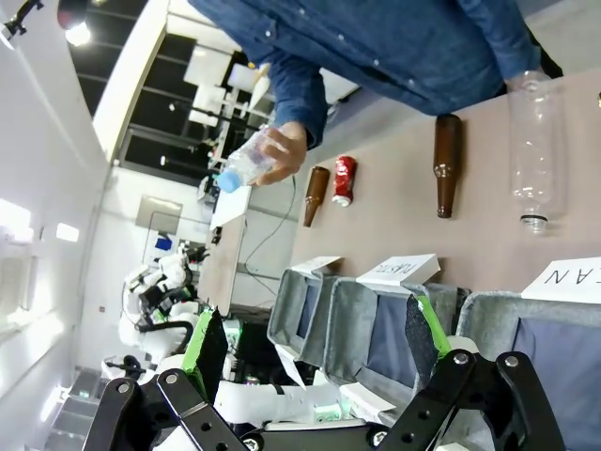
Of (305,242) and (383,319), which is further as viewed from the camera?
(305,242)

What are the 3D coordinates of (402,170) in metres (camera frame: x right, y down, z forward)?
(0.216, -0.130, 0.654)

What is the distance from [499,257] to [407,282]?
0.463ft

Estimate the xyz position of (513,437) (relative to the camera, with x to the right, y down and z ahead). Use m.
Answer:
(0.062, 0.057, 0.071)

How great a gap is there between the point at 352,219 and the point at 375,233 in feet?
0.32

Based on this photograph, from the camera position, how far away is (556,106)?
347 mm

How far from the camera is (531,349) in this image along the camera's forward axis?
1.140 feet

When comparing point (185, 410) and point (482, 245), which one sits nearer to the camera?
point (185, 410)

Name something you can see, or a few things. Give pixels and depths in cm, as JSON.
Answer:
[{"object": "CAN basket", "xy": [485, 315], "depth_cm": 37.6}, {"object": "red can", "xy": [344, 178], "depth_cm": 80.8}]

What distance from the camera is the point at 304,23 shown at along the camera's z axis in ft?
1.47

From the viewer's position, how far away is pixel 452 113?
0.54 metres

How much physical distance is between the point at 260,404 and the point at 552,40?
167.7 cm

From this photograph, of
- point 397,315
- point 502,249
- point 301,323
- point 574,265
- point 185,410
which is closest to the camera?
point 185,410

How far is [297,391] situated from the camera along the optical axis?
2.982 feet

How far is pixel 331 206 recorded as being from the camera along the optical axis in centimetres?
89.4

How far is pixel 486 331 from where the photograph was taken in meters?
0.38

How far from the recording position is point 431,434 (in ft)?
0.23

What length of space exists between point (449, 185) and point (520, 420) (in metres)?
0.49
